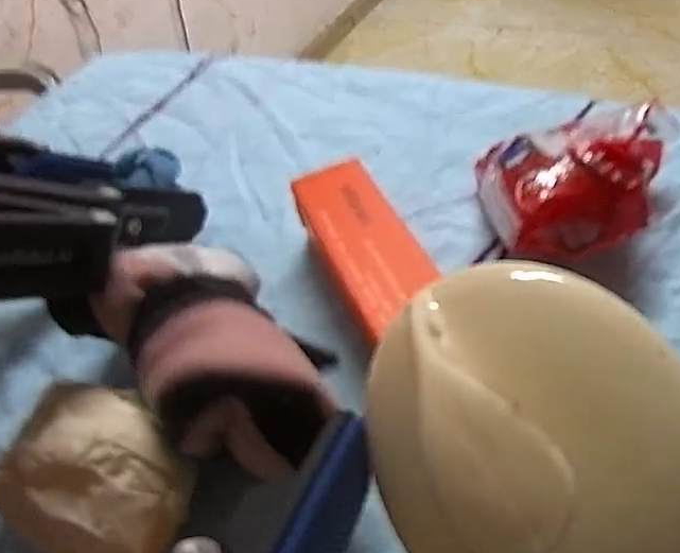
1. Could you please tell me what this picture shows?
It shows a slightly blurry view of a light blue cloth-covered surface holding several objects, with parts of a dark gripper and a pinkish item at the left.
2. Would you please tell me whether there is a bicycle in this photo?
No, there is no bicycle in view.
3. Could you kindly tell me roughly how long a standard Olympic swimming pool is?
50 metres
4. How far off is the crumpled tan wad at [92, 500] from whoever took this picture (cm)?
about 13 centimetres
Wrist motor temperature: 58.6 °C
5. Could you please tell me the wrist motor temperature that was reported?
The wrist motor temperature is 58.6 °C.
